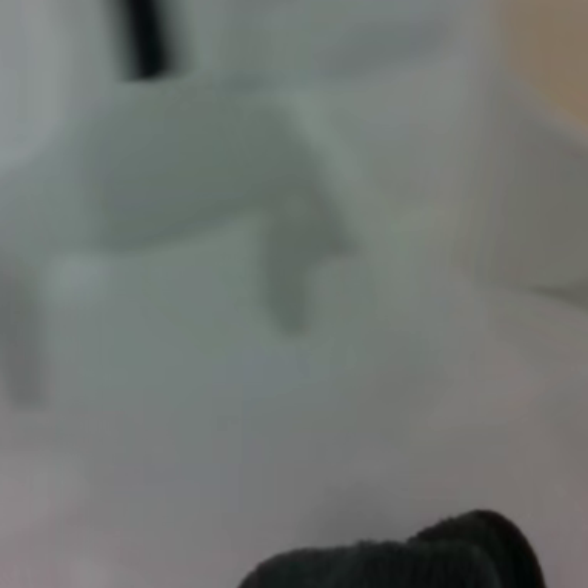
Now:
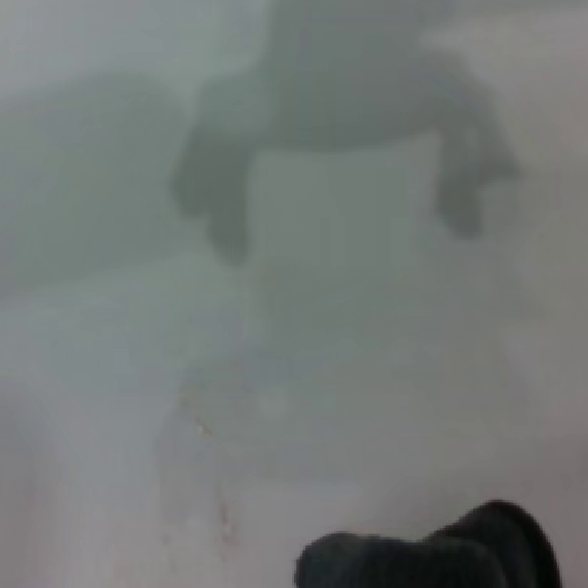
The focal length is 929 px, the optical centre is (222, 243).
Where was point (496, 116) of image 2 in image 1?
[325, 180]
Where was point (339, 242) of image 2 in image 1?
[165, 366]
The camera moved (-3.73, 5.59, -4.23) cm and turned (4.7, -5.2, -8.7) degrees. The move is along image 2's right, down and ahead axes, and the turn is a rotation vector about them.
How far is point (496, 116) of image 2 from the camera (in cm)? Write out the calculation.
In image 1: (325, 180)
Lens distortion: small
Without the rotation = (325, 180) rotated by (-4.7, 5.2, 8.7) degrees = (414, 279)
Parallax in y = 279 - 116 = 163 px
Pixels from centre = 279 - 243 = 36 px
Depth = (focal length · move down - pixels from centre · move ahead) / parallax = (929 · 5.59 - 36 · (-4.23)) / 163 = (5193.11 - (-152.28)) / 163 = 5345.39 / 163 = 32.8 cm
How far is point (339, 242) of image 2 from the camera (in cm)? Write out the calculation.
In image 1: (165, 366)
Lens distortion: small
Without the rotation = (165, 366) rotated by (-4.7, 5.2, 8.7) degrees = (225, 440)
Parallax in y = 440 - 242 = 198 px
Pixels from centre = 440 - 243 = 197 px
Depth = (focal length · move down - pixels from centre · move ahead) / parallax = (929 · 5.59 - 197 · (-4.23)) / 198 = (5193.11 - (-833.31)) / 198 = 6026.42 / 198 = 30.4 cm
